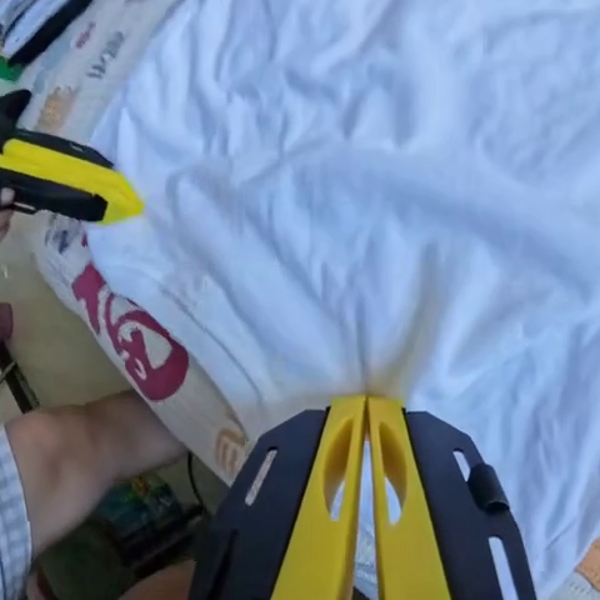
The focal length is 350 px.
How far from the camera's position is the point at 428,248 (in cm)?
14.7

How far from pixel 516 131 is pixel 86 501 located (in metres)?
0.470

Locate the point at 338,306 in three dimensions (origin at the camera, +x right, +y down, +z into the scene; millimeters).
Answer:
(18, 3, 167)

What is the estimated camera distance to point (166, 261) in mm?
226

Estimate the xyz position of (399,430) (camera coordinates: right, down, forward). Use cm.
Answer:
(2.9, 3.7, 9.4)

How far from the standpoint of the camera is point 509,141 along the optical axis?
0.135 m

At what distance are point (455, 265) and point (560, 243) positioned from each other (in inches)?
1.78

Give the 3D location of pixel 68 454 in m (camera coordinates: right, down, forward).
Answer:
(-0.255, 0.140, 0.309)

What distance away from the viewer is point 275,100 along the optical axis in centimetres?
19.1

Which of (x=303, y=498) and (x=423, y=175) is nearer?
(x=303, y=498)

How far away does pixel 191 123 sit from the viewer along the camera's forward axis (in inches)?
8.84

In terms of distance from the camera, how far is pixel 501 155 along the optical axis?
0.136m

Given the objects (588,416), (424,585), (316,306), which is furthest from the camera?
(316,306)

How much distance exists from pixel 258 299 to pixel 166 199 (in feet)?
0.339

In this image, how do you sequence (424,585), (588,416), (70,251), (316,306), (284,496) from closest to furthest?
(424,585) → (284,496) → (588,416) → (316,306) → (70,251)

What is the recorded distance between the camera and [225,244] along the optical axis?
0.656ft

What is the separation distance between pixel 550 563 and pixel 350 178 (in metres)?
0.209

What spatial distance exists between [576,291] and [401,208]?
83 mm

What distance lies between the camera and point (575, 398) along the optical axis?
0.371 feet

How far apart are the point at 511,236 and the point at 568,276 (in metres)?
0.028

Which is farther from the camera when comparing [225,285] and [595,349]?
[225,285]

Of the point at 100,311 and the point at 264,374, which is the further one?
the point at 100,311

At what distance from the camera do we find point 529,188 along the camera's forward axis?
0.421 ft
